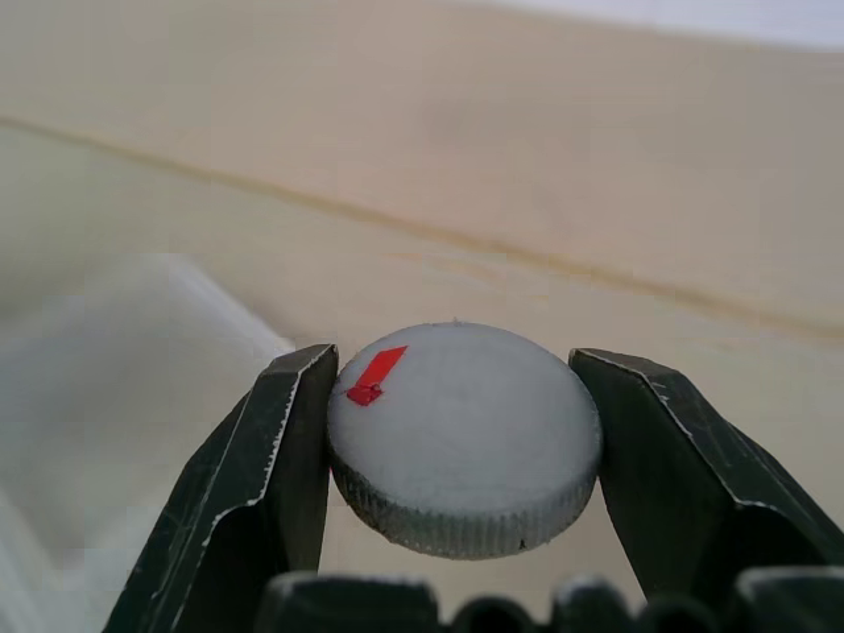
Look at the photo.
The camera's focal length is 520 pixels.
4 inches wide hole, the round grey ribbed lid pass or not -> yes
